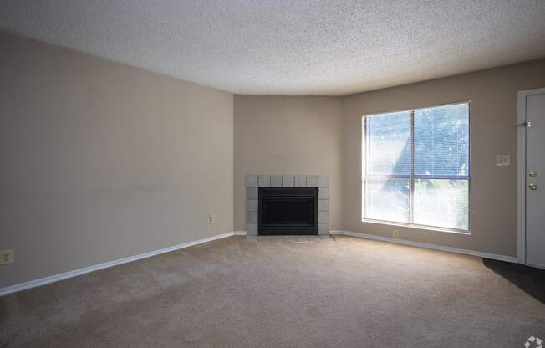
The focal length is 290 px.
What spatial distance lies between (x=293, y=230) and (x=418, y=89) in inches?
111

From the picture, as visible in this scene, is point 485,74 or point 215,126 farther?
point 215,126

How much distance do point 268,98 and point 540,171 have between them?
3672mm

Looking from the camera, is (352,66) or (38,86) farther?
(352,66)

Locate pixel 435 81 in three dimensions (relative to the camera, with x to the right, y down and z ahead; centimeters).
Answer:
(223, -126, 396)

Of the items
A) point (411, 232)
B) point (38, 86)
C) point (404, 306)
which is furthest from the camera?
point (411, 232)

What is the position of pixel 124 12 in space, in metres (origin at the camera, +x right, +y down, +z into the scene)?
(-1.16, -1.27, 2.28)

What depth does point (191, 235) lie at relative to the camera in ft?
13.9

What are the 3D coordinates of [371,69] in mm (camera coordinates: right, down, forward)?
(1211, -1283, 3551)

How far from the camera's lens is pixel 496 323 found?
2.09 m

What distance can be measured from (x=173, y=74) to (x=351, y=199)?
3286 mm

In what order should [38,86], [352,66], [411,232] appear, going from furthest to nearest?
[411,232] > [352,66] > [38,86]

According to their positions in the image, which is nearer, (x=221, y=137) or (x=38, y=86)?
(x=38, y=86)

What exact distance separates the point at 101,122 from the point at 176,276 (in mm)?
1892

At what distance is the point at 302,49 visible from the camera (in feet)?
9.80

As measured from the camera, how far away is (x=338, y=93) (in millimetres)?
4695

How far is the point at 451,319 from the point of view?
2143 millimetres

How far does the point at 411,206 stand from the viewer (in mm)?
4281

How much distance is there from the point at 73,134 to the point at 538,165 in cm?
508

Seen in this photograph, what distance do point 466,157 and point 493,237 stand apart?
104cm

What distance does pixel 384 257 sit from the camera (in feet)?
11.9

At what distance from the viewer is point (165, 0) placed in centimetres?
212

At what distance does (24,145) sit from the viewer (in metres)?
2.71
